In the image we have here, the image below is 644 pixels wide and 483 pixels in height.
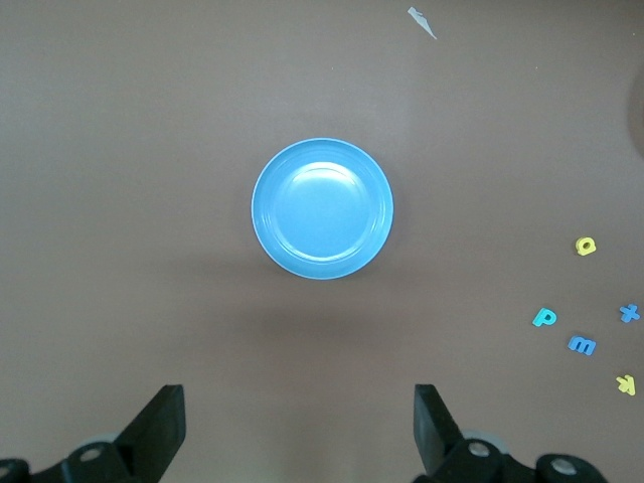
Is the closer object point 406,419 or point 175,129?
point 175,129

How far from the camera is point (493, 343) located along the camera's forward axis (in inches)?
23.97

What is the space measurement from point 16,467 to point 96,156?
54.6 cm

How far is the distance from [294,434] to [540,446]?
40.9 cm

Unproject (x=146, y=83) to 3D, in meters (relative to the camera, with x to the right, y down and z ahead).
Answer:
(-0.246, -0.225, 0.533)

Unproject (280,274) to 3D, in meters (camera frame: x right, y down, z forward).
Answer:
(-0.067, 0.042, 0.583)

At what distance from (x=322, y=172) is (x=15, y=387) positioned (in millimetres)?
582

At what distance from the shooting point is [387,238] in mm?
578

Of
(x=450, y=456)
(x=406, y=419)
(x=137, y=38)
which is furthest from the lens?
(x=406, y=419)

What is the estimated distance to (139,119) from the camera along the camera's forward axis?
1.775ft

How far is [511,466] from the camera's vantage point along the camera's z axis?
0.10 m

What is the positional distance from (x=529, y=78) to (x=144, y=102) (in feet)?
1.77

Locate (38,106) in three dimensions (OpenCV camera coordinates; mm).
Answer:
(-396, -194, 535)

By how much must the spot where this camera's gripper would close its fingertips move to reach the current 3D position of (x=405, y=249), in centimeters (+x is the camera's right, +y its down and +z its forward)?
(12.9, -5.8, 41.6)

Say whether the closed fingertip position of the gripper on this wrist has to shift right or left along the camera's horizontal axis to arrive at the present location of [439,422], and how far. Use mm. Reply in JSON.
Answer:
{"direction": "right", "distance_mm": 46}

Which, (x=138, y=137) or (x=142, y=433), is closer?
(x=142, y=433)

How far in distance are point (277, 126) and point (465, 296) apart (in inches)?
14.82

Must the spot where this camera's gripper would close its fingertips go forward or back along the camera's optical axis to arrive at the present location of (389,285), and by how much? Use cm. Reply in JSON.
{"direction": "forward", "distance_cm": 42.5}

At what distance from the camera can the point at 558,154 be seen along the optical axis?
56.2 centimetres

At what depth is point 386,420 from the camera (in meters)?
0.63

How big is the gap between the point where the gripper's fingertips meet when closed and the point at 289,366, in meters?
0.46

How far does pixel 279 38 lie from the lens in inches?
20.76

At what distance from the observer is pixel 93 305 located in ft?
1.92

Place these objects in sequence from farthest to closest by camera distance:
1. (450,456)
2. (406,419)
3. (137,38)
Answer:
(406,419) > (137,38) > (450,456)

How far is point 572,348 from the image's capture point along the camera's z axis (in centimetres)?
61.1

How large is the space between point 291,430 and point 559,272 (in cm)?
48.8

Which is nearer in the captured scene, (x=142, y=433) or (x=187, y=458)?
(x=142, y=433)
